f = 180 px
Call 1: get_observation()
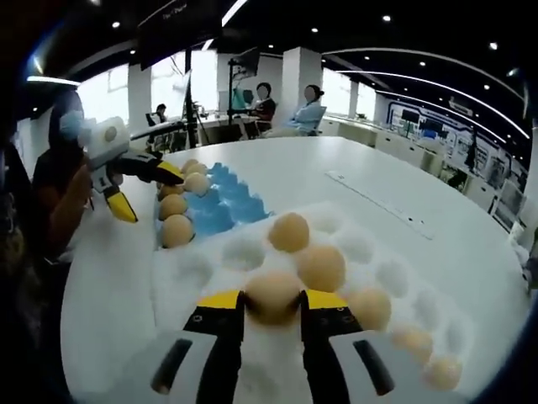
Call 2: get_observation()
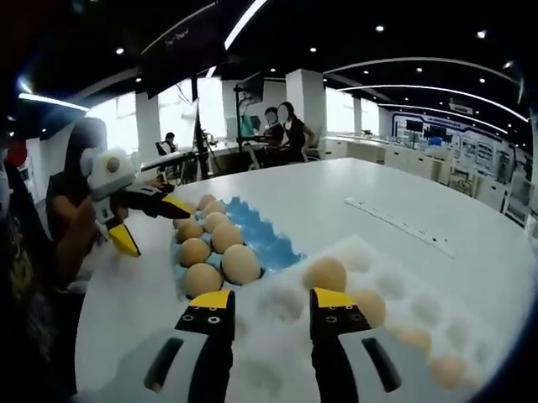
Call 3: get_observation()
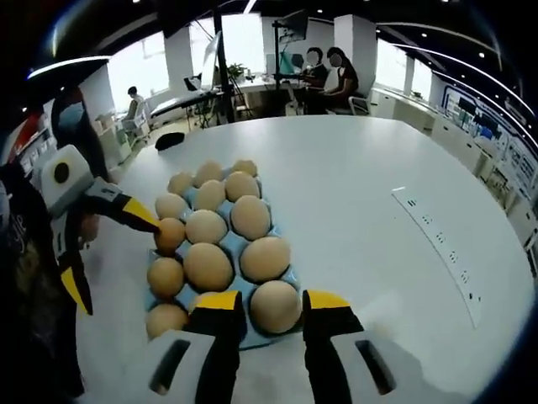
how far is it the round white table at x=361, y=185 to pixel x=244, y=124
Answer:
about 0.411 m
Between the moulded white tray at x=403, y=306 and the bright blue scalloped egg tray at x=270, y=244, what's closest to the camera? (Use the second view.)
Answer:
the moulded white tray
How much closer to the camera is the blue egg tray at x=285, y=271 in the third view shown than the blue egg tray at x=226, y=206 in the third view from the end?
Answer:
0.074 m
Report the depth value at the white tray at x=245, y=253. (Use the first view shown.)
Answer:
about 0.163 m
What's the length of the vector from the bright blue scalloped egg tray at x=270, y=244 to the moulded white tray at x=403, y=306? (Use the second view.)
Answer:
about 0.179 m
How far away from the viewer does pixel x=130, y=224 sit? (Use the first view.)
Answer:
about 0.229 m
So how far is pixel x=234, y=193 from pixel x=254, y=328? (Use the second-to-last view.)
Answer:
about 0.416 m
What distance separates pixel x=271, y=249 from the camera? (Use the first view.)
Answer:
about 0.167 m
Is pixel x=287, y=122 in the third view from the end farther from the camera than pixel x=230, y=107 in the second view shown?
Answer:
no
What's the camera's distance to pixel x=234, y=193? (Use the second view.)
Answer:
about 0.499 m
